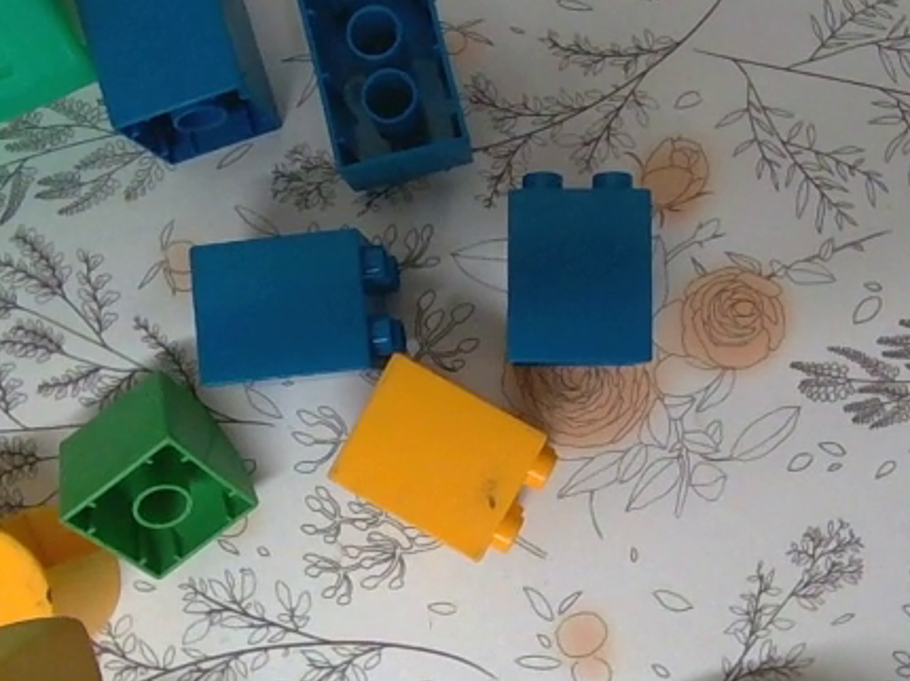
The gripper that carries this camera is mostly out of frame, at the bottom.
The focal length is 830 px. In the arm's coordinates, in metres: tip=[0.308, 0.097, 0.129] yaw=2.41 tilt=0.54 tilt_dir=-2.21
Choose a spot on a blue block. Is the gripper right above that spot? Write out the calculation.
Blue block: pixel (161, 9)
Spot straight below the gripper: (530, 526)
Error right in the picture ≈ -0.081 m
Error up in the picture ≈ 0.121 m
Picture right, in the arm's axes = (cos(yaw), sin(yaw)) = (cos(2.41), sin(2.41)) = (-0.744, 0.668)
Picture up, in the arm's axes = (-sin(yaw), cos(yaw)) = (-0.668, -0.744)
Move = error right * picture right + error up * picture up = -0.081 * (-0.744, 0.668) + 0.121 * (-0.668, -0.744) = (-0.021, -0.144) m
Target = tip + move = (0.308, 0.097) + (-0.021, -0.144) = (0.287, -0.047) m
Distance to move = sqrt((-0.021)^2 + (-0.144)^2) = 0.146 m
Lined up (within 0.02 m)? 0.146 >= 0.02, so no
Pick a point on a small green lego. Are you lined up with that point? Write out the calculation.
Small green lego: pixel (157, 479)
Spot straight below the gripper: (530, 526)
Error right in the picture ≈ -0.086 m
Error up in the picture ≈ 0.015 m
Picture right, in the arm's axes = (cos(yaw), sin(yaw)) = (cos(2.41), sin(2.41)) = (-0.744, 0.668)
Picture up, in the arm's axes = (-sin(yaw), cos(yaw)) = (-0.668, -0.744)
Move = error right * picture right + error up * picture up = -0.086 * (-0.744, 0.668) + 0.015 * (-0.668, -0.744) = (0.054, -0.069) m
Target = tip + move = (0.308, 0.097) + (0.054, -0.069) = (0.362, 0.028) m
Distance to move = sqrt(0.054^2 + (-0.069)^2) = 0.088 m
Lined up (within 0.02 m)? 0.088 >= 0.02, so no
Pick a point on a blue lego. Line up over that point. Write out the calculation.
Blue lego: pixel (580, 246)
Spot straight below the gripper: (530, 526)
Error right in the picture ≈ 0.013 m
Error up in the picture ≈ 0.064 m
Picture right, in the arm's axes = (cos(yaw), sin(yaw)) = (cos(2.41), sin(2.41)) = (-0.744, 0.668)
Picture up, in the arm's axes = (-sin(yaw), cos(yaw)) = (-0.668, -0.744)
Move = error right * picture right + error up * picture up = 0.013 * (-0.744, 0.668) + 0.064 * (-0.668, -0.744) = (-0.052, -0.039) m
Target = tip + move = (0.308, 0.097) + (-0.052, -0.039) = (0.256, 0.058) m
Distance to move = sqrt((-0.052)^2 + (-0.039)^2) = 0.065 m
Lined up already (within 0.02 m)? 0.065 >= 0.02, so no
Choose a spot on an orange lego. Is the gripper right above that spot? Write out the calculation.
Orange lego: pixel (434, 453)
Spot straight below the gripper: (530, 526)
Error right in the picture ≈ -0.019 m
Error up in the picture ≈ 0.020 m
Picture right, in the arm's axes = (cos(yaw), sin(yaw)) = (cos(2.41), sin(2.41)) = (-0.744, 0.668)
Picture up, in the arm's axes = (-sin(yaw), cos(yaw)) = (-0.668, -0.744)
Move = error right * picture right + error up * picture up = -0.019 * (-0.744, 0.668) + 0.020 * (-0.668, -0.744) = (0.001, -0.028) m
Target = tip + move = (0.308, 0.097) + (0.001, -0.028) = (0.309, 0.069) m
Distance to move = sqrt(0.001^2 + (-0.028)^2) = 0.028 m
Lined up (within 0.02 m)? 0.028 >= 0.02, so no
